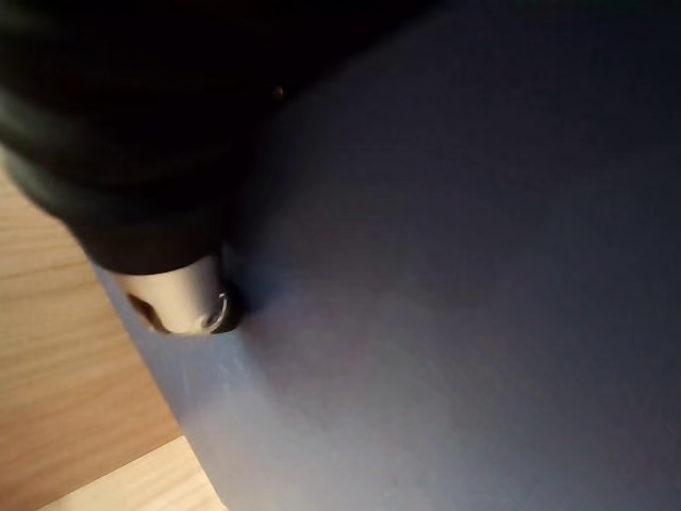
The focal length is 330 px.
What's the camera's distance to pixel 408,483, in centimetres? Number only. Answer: 7.8
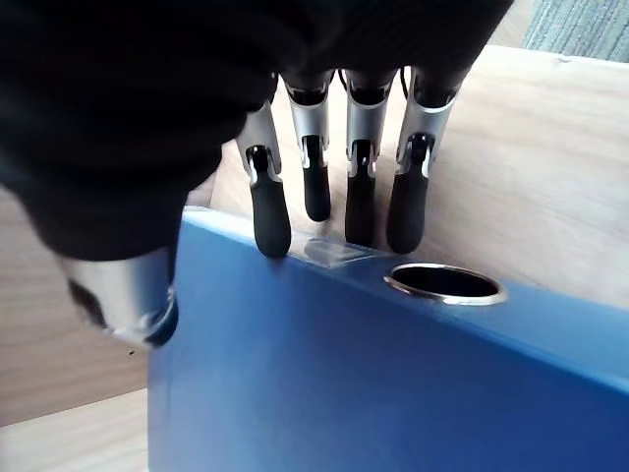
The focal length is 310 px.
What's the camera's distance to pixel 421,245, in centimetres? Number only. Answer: 15.1
